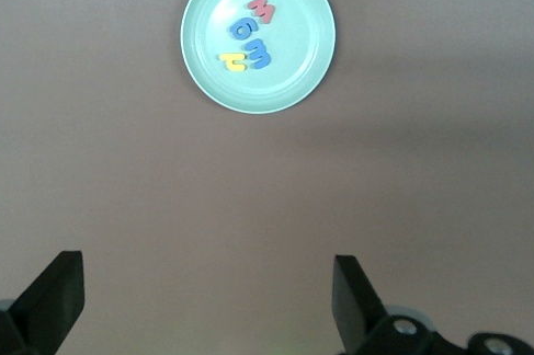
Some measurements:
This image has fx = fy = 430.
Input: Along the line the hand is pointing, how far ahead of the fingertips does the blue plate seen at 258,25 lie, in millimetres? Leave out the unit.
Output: 416
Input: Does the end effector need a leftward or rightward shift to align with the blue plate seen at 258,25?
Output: right
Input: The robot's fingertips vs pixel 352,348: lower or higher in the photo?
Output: higher
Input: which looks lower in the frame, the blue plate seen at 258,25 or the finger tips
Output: the finger tips
